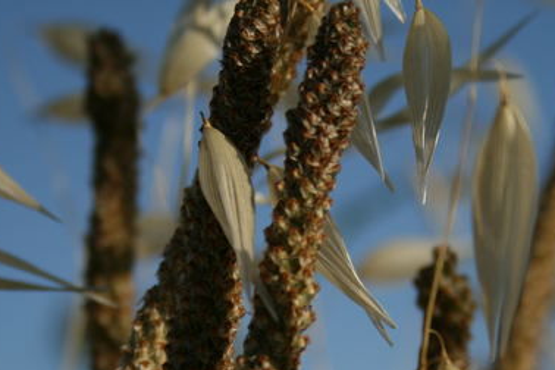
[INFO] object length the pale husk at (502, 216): 23 mm
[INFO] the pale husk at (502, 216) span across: 5 mm
